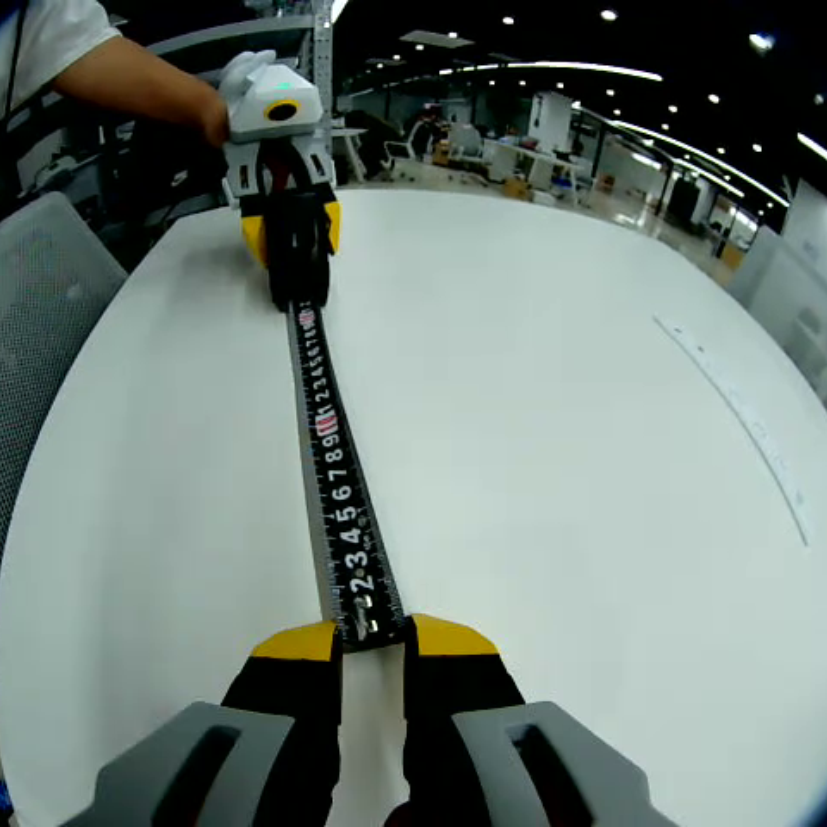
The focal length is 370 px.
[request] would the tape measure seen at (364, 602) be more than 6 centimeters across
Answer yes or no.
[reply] No.
